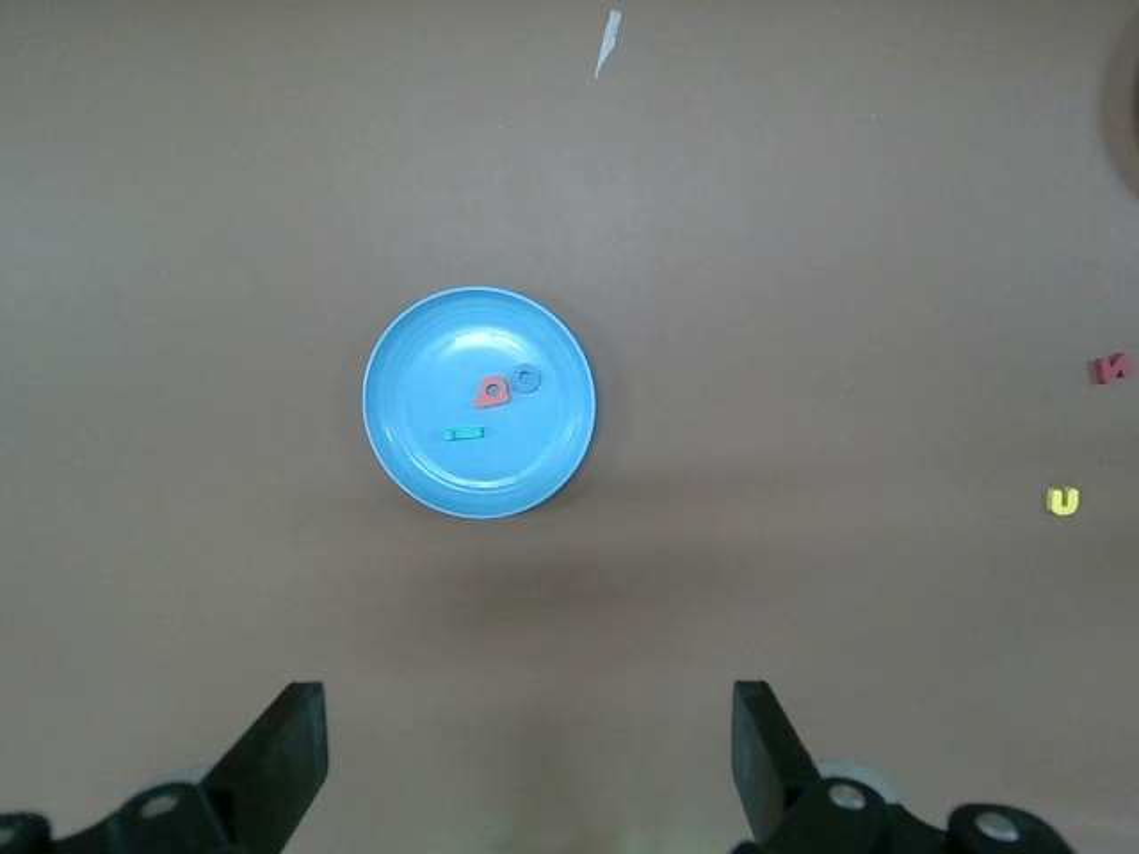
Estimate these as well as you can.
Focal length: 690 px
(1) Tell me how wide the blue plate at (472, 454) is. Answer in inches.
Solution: About 7.7 in.
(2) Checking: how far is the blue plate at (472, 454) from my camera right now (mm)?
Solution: About 607 mm.
